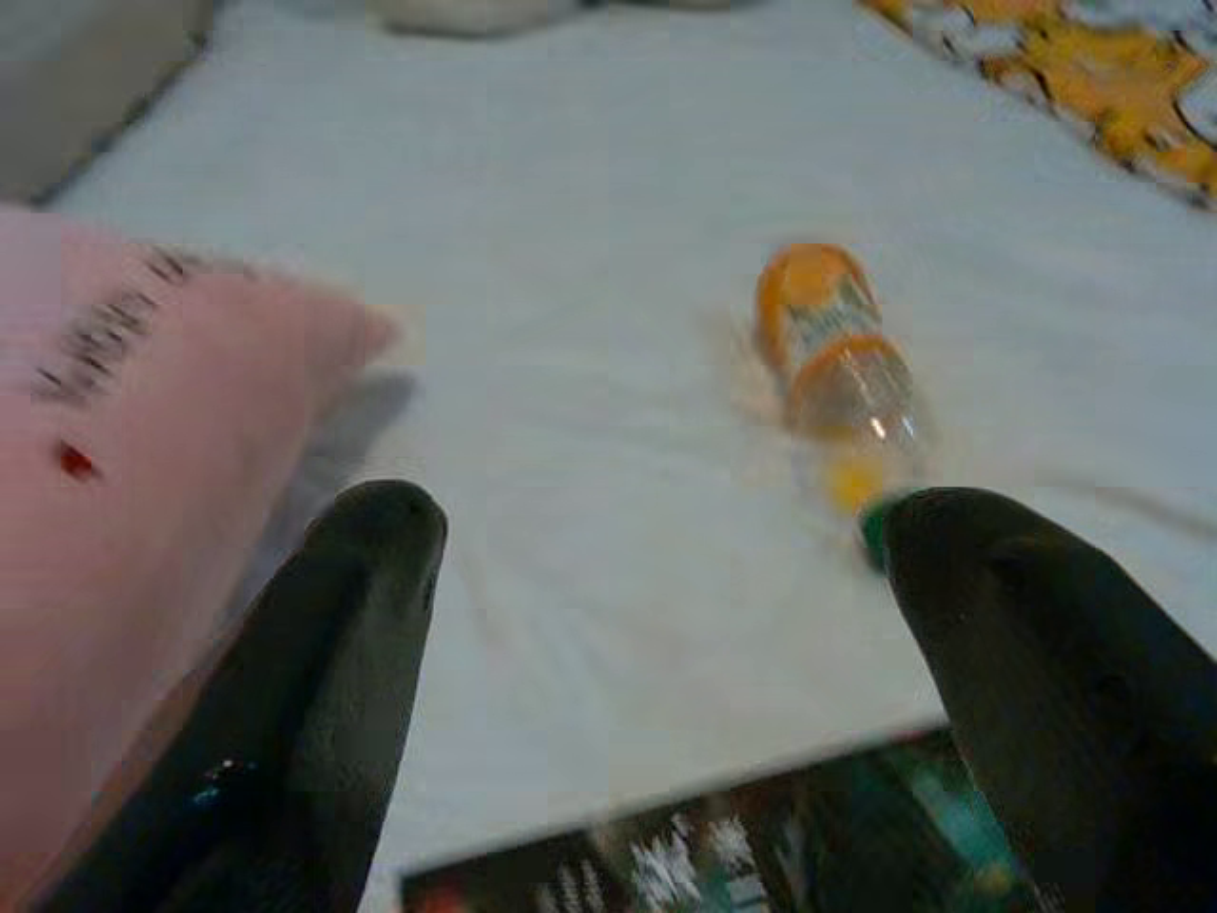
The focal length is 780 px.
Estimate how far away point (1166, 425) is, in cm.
33.9
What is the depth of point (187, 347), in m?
0.257
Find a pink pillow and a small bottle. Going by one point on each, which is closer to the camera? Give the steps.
Pink pillow: at (166, 379), depth ≈ 24.5 cm
Small bottle: at (843, 375), depth ≈ 32.2 cm
Depths: 24.5 < 32.2
Answer: pink pillow
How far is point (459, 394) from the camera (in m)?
0.373
